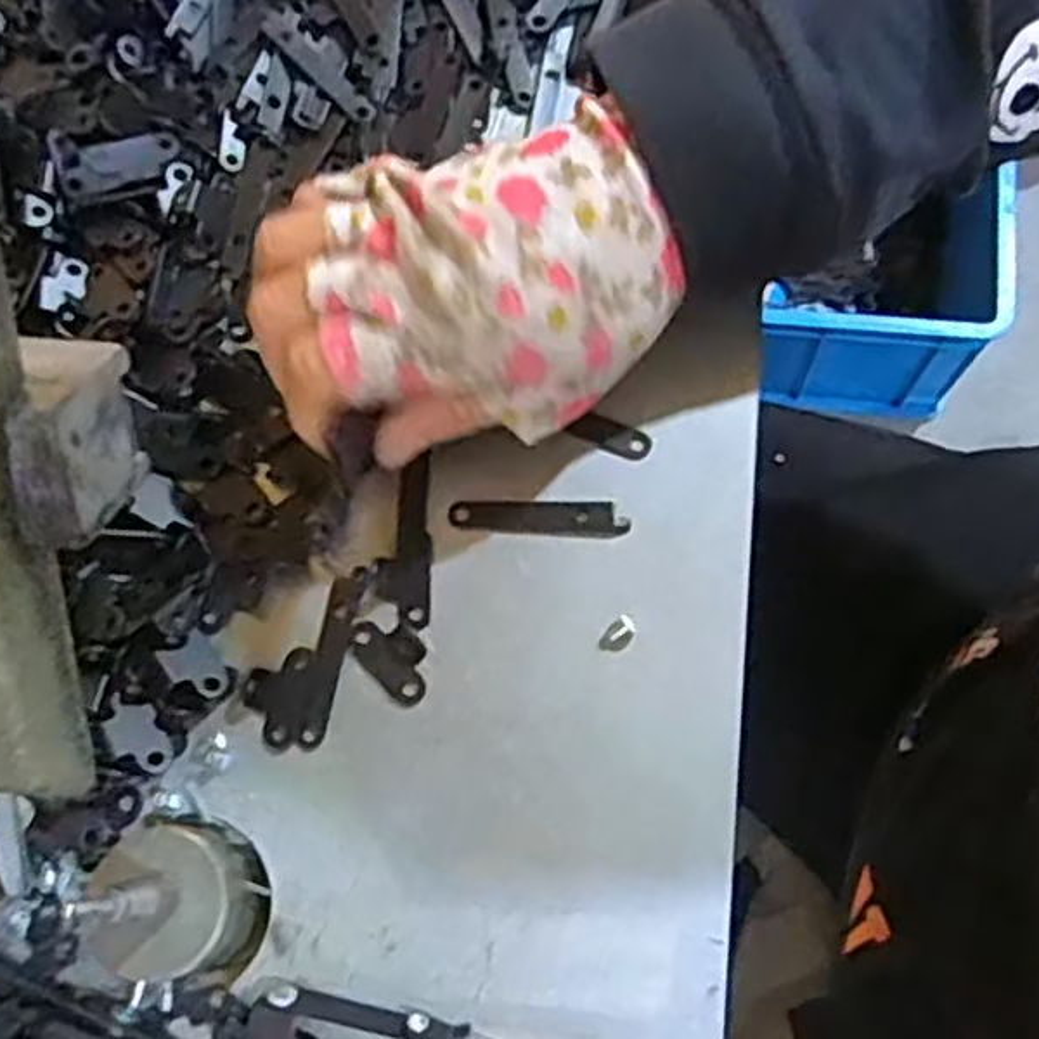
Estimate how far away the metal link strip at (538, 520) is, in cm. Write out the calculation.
Edges: (447, 517), (631, 521)
True span ≈ 5.6 cm
Apparent span = √((631 − 447)² + (521 − 517)²) = 184 px
Focal length ≈ 1100 px
Distance from the camera = focal length × true span ÷ apparent span = 1100 × 5.6 ÷ 184 = 33.5 cm
